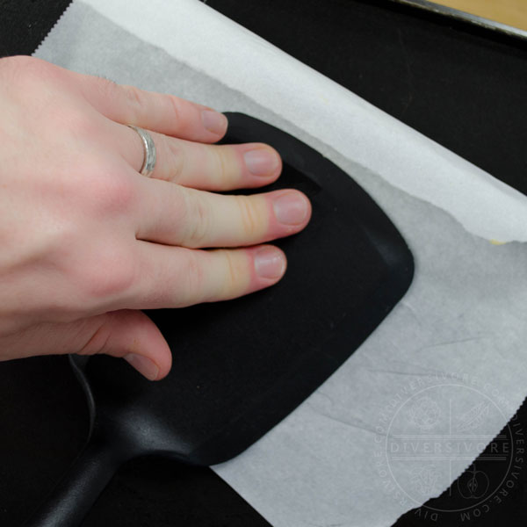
Work out how far the silver ring located at (147, 151) is from the camera's viewpoint. Round it.

0.31 m.

Let me check the distance from the silver ring located at (147, 151) to the black spatula located at (244, 338). Round it.

0.09 m.

Estimate the camera's range to the black spatula. Round it.

0.34 m.

So how far away from us is pixel (29, 75) in this picture? Round it.

0.29 m.

How far off is pixel (29, 75) from pixel (92, 65)? Round it.

0.10 m.

How far into the scene is pixel (75, 133), counting from the camera? Round it.

0.28 m.

Say the depth of pixel (265, 365). Round it.

0.34 m.

Pixel (92, 65) is how far from the camera? Round it.

0.38 m.

